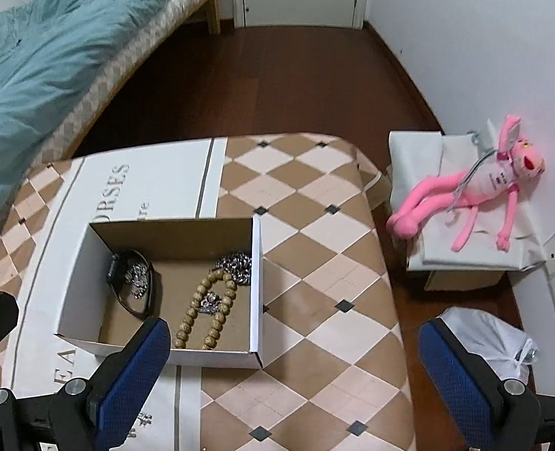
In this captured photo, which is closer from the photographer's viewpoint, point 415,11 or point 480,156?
point 480,156

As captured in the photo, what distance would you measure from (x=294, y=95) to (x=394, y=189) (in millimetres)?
765

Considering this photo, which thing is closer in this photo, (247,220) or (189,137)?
(247,220)

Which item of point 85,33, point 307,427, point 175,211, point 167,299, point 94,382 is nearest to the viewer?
point 94,382

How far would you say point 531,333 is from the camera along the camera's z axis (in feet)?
1.773

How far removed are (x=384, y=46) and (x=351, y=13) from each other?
50.4cm

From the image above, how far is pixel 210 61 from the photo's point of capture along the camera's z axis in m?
1.551

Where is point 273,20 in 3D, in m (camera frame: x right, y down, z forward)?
(-0.047, -1.459, 1.872)

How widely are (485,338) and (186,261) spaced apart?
606 mm

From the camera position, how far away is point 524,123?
1.837 feet

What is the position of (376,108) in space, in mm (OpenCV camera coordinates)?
(430, -516, 1247)

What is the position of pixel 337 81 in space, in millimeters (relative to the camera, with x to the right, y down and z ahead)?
(284, -703, 1379)

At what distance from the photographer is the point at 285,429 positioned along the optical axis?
0.729 feet

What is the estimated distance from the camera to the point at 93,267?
0.273 meters

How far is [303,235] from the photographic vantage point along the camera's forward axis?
1.109 feet

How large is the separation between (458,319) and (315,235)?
49.0cm

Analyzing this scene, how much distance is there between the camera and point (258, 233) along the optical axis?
0.255 metres

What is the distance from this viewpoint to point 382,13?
1.498 metres

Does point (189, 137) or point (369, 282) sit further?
point (189, 137)

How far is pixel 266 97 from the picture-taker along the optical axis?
4.228ft

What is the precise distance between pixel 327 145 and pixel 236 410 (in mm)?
350

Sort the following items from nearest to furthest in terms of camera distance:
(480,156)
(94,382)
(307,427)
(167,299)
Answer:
(94,382) → (307,427) → (167,299) → (480,156)

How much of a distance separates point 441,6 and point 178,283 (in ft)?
4.163
